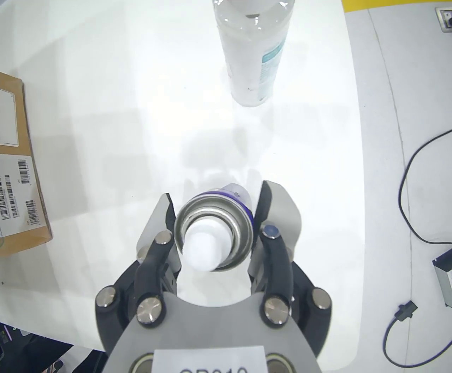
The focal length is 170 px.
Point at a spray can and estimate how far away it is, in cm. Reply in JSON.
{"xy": [214, 224], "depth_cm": 8.2}
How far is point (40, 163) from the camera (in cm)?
22.3
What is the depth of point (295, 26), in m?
0.151
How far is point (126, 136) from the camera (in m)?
0.194
